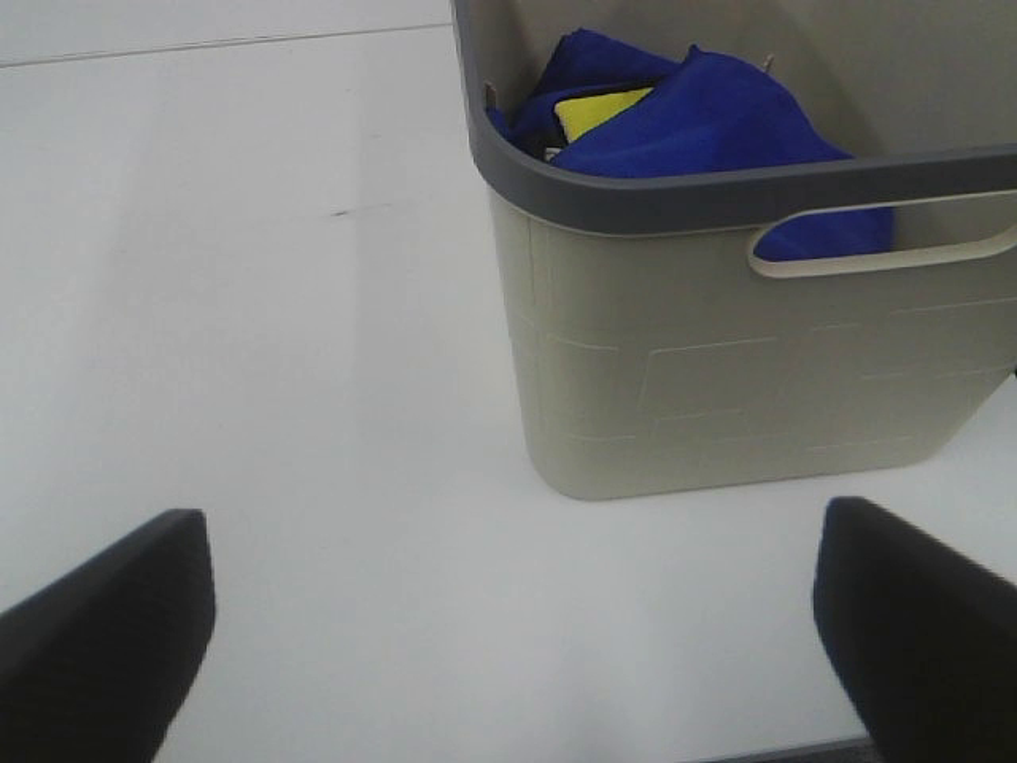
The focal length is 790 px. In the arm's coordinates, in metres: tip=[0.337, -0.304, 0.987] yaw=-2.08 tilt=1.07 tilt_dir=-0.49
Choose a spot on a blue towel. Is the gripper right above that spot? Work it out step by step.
Blue towel: at (701, 135)
Where the gripper would land: below the picture
Offset right in the picture ≈ 0.110 m
Offset up in the picture ≈ 0.322 m
Picture right, in the arm's axes = (cos(yaw), sin(yaw)) = (cos(-2.08), sin(-2.08)) = (-0.487, -0.873)
Picture up, in the arm's axes = (-sin(yaw), cos(yaw)) = (0.873, -0.487)
Move = offset right * picture right + offset up * picture up = 0.110 * (-0.487, -0.873) + 0.322 * (0.873, -0.487) = (0.228, -0.253) m
Target = tip + move = (0.337, -0.304) + (0.228, -0.253) = (0.565, -0.557) m
Distance to move = sqrt(0.228^2 + (-0.253)^2) = 0.341 m
Lined up (within 0.02 m)? 0.341 >= 0.02, so no
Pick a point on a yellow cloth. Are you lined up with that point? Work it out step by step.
Yellow cloth: at (595, 107)
Where the gripper would land: below the picture
Offset right in the picture ≈ 0.056 m
Offset up in the picture ≈ 0.377 m
Picture right, in the arm's axes = (cos(yaw), sin(yaw)) = (cos(-2.08), sin(-2.08)) = (-0.487, -0.873)
Picture up, in the arm's axes = (-sin(yaw), cos(yaw)) = (0.873, -0.487)
Move = offset right * picture right + offset up * picture up = 0.056 * (-0.487, -0.873) + 0.377 * (0.873, -0.487) = (0.302, -0.232) m
Target = tip + move = (0.337, -0.304) + (0.302, -0.232) = (0.639, -0.536) m
Distance to move = sqrt(0.302^2 + (-0.232)^2) = 0.381 m
Lined up (within 0.02 m)? 0.381 >= 0.02, so no
